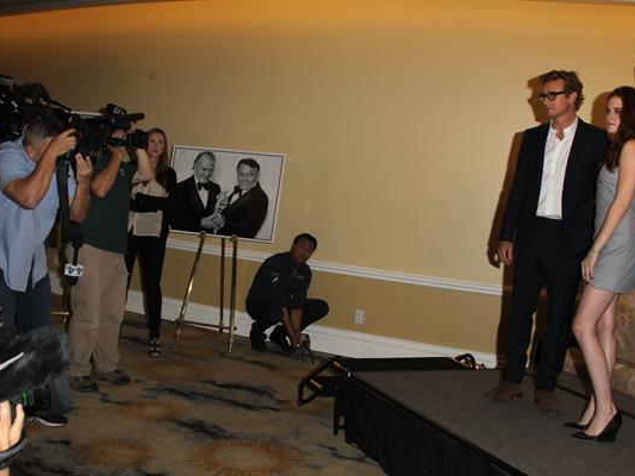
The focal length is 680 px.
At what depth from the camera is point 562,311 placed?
3.00 metres

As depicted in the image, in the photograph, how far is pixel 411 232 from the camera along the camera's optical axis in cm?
516

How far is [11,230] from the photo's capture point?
258 cm

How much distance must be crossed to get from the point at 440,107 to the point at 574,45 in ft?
3.35

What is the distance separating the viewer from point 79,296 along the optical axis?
3541mm

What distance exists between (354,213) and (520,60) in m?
1.67

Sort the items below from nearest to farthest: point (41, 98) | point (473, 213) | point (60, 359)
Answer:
point (60, 359) → point (41, 98) → point (473, 213)

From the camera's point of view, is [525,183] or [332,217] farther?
[332,217]

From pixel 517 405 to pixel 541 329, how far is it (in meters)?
1.75

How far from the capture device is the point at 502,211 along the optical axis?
4.95 meters

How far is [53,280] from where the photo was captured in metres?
6.59

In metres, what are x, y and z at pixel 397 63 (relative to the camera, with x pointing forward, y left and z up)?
(5.22, -0.62, 1.35)

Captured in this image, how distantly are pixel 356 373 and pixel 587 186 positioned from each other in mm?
1429

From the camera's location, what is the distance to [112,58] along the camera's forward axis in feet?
21.3

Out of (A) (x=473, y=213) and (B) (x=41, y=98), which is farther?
(A) (x=473, y=213)

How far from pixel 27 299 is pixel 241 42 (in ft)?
12.1

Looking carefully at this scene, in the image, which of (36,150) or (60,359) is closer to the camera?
(60,359)

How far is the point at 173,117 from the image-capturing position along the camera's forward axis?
20.1 ft

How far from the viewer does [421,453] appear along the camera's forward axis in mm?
2774

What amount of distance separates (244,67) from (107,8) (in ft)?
5.73

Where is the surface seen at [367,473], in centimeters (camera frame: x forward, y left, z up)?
(299, -22, -104)

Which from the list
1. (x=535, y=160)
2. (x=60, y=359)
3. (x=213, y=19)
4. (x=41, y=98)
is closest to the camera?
(x=60, y=359)

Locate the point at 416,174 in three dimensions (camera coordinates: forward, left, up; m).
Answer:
(5.15, -0.76, 0.49)
